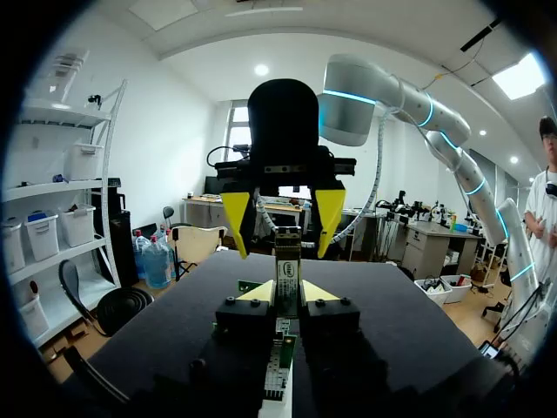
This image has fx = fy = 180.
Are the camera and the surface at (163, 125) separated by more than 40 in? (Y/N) Y.
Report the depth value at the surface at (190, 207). 273.7 cm.
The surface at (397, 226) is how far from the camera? 207.6 cm.
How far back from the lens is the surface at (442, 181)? 231.2 cm.
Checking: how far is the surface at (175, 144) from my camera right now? 218.2 cm.
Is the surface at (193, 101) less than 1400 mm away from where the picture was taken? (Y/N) N.
